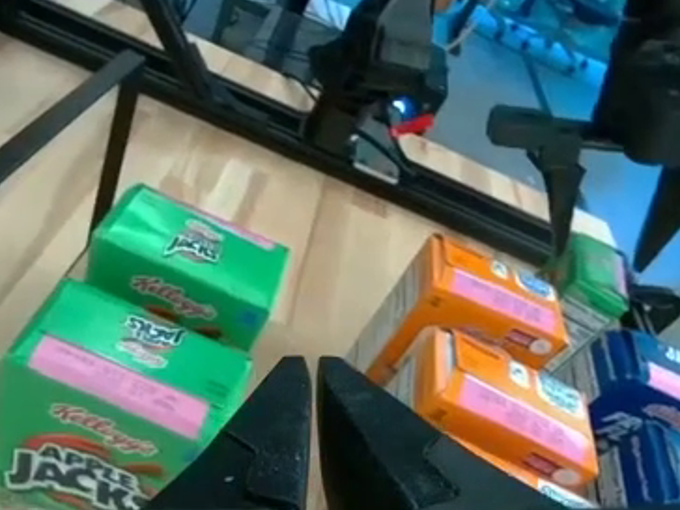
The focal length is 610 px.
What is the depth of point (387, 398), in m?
0.09
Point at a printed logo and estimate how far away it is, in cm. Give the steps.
Location: (197, 243)
Opposite edges: (174, 237), (221, 246)
Span in the image = √((221 − 174)² + (246 − 237)²) = 48 px
Real span ≈ 1.9 cm
Distance = focal length × real span / span in the image = 610 × 1.9 / 48 = 24.1 cm
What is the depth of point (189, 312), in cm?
24.1
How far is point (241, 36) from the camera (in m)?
2.74
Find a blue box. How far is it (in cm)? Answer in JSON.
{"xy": [662, 469], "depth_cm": 24.6}
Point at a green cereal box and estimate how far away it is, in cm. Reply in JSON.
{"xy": [122, 385], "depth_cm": 18.4}
